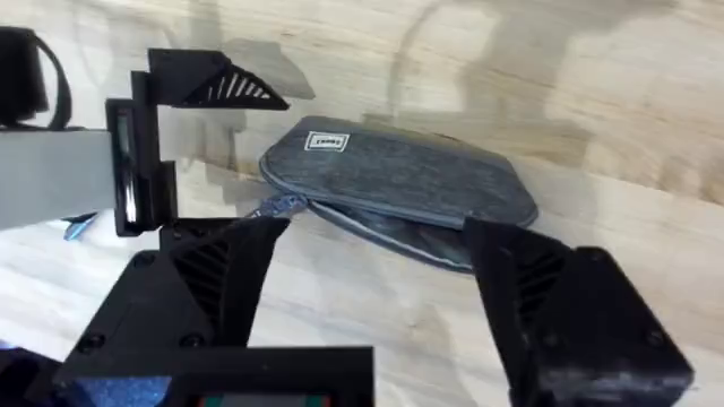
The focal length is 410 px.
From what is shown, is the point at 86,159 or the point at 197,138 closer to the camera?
the point at 86,159

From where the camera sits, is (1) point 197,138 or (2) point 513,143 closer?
(2) point 513,143

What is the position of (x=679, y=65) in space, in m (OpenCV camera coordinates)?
(0.244, -0.104, 0.323)

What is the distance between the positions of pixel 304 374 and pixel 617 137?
13.79 inches

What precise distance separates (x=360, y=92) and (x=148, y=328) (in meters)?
0.31

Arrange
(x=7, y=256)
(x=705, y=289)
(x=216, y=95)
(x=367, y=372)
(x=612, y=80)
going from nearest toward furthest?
(x=367, y=372)
(x=216, y=95)
(x=612, y=80)
(x=705, y=289)
(x=7, y=256)

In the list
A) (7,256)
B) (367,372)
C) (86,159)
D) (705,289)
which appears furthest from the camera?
(7,256)

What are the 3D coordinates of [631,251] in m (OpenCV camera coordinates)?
(0.241, 0.049, 0.375)

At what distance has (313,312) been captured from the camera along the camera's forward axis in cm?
47.3

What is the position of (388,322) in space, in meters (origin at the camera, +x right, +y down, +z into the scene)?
(0.024, 0.138, 0.456)

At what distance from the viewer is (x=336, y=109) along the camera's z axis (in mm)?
394

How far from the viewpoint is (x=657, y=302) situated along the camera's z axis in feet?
1.26

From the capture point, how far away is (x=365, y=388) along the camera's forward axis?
95mm

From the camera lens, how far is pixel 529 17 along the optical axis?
0.33m

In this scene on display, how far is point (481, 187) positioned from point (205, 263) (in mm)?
244

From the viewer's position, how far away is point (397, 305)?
1.466 ft

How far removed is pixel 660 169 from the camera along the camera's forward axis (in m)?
0.35

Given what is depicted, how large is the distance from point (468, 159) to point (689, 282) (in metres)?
0.23

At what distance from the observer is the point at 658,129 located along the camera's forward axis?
34.0 centimetres

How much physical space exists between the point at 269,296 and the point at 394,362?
161 millimetres

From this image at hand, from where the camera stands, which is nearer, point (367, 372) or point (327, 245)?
point (367, 372)

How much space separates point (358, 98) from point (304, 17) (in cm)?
8.6

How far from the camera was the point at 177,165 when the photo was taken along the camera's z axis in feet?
1.48
